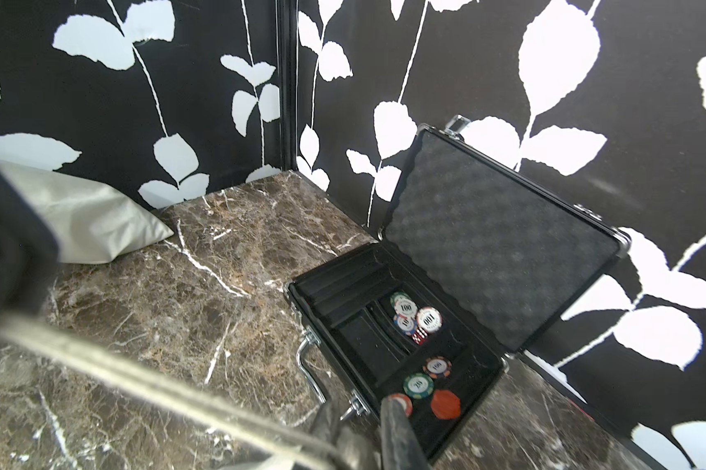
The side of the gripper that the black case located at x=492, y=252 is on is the right.
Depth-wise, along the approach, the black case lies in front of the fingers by 29.6 cm.
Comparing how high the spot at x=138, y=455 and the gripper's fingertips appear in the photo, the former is lower.
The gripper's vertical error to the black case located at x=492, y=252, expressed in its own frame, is 8.8 cm down.
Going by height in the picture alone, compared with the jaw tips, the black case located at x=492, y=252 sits higher.
